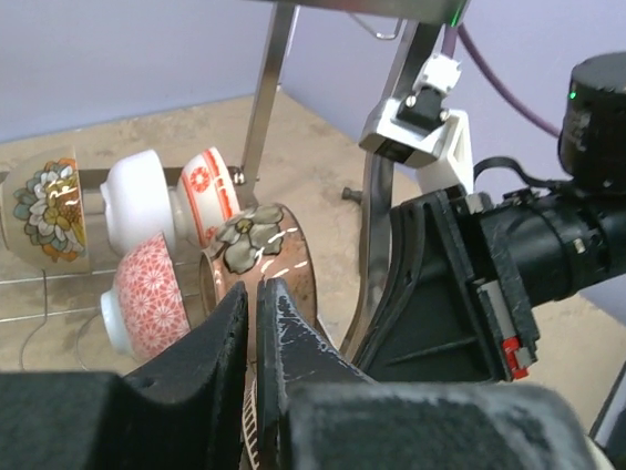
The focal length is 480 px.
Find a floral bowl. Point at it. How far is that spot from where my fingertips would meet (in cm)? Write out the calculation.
Where the fingertips would meet: at (261, 289), depth ≈ 14.8 cm
Floral bowl: at (39, 190), depth ≈ 37.2 cm
Ahead = object depth - fingertip depth = 37.2 - 14.8 = 22.4 cm
Right of the fingertips ≈ -18.7 cm
Down from the fingertips ≈ -3.9 cm
Total distance = sqrt(ahead^2 + right^2 + down^2) = sqrt(22.4^2 + (-18.7)^2 + (-3.9)^2) = 29.4 cm
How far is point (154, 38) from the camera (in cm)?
72.9
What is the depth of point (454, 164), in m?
0.249
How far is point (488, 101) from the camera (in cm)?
69.2
